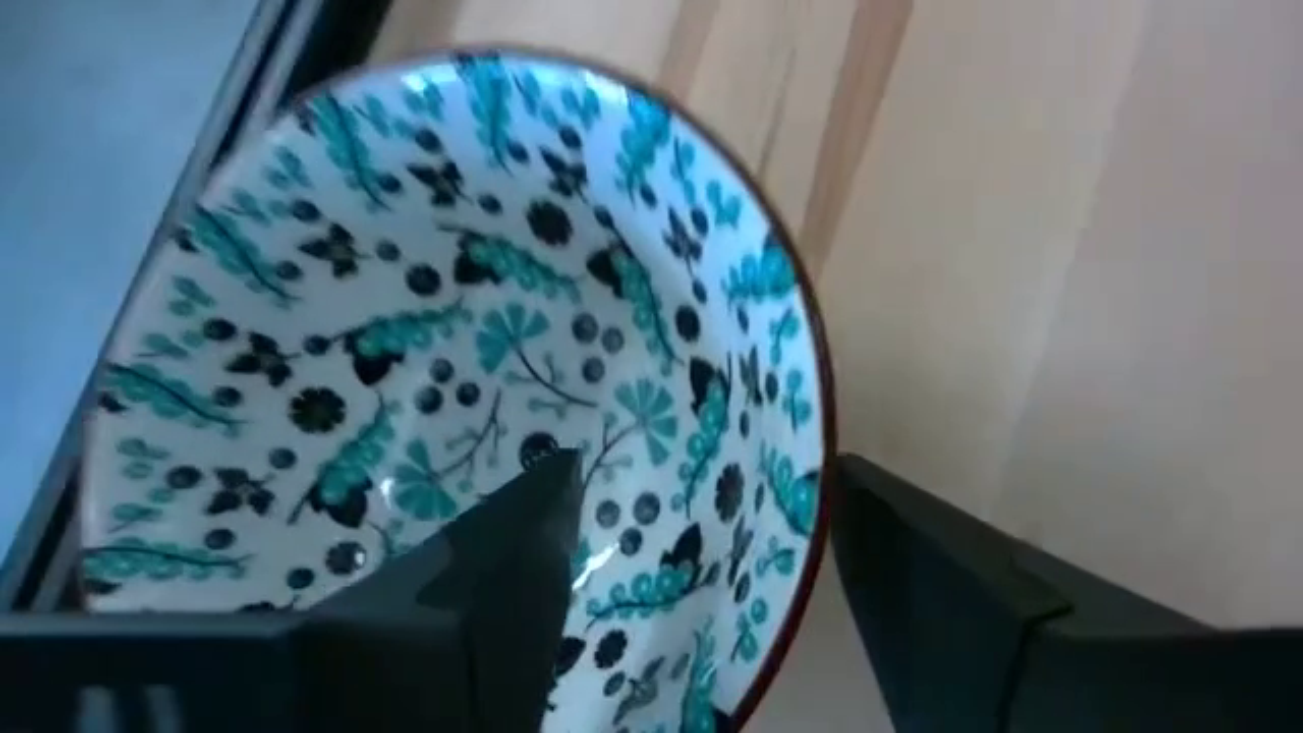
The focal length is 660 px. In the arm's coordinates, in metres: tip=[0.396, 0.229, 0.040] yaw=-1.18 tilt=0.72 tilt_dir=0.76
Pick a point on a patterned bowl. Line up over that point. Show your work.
Patterned bowl: pixel (473, 282)
Spot straight below the gripper: (720, 490)
Error right in the image ≈ -0.050 m
Error up in the image ≈ 0.044 m
Image right, in the arm's axes = (cos(yaw), sin(yaw)) = (cos(-1.18), sin(-1.18)) = (0.381, -0.925)
Image up, in the arm's axes = (-sin(yaw), cos(yaw)) = (0.925, 0.381)
Move = error right × image right + error up × image up = -0.050 × (0.381, -0.925) + 0.044 × (0.925, 0.381) = (0.022, 0.063) m
New position = tip + move = (0.396, 0.229) + (0.022, 0.063) = (0.418, 0.292) m
Length of the move = √(0.022² + 0.063²) = 0.067 m
Lined up before the move (within 0.02 m)? 0.067 ≥ 0.02, so no
